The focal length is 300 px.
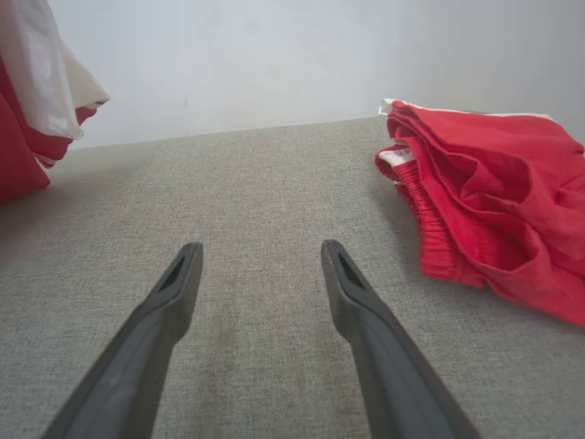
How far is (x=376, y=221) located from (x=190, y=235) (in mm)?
124

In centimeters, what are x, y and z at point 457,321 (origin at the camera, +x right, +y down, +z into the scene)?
(8.1, 5.0, 14.8)

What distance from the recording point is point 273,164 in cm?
27.3

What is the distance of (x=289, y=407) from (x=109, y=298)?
0.11 meters

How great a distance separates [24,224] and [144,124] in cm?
33.4

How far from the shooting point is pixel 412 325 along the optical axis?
0.15 meters

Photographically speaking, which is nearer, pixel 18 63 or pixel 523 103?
pixel 18 63

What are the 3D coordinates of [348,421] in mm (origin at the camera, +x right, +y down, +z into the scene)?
(23, 80, 115)

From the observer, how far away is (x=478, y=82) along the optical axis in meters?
0.50

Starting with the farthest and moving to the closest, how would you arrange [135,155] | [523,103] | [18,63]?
[523,103], [135,155], [18,63]

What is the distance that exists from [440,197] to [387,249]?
0.152 feet

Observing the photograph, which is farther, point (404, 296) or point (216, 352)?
point (404, 296)

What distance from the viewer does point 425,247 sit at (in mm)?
143

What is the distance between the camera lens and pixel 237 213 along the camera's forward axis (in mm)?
214

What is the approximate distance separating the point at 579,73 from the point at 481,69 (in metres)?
0.16

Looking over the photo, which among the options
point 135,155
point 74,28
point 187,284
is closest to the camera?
point 187,284

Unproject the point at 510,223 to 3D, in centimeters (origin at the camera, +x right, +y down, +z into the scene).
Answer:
(8.9, 0.2, 12.6)

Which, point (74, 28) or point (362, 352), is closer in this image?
point (362, 352)

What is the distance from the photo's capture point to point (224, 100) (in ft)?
1.61

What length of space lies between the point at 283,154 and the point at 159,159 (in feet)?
0.41

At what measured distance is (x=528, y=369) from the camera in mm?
129

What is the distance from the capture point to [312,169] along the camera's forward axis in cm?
26.1

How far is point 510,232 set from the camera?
0.424 feet
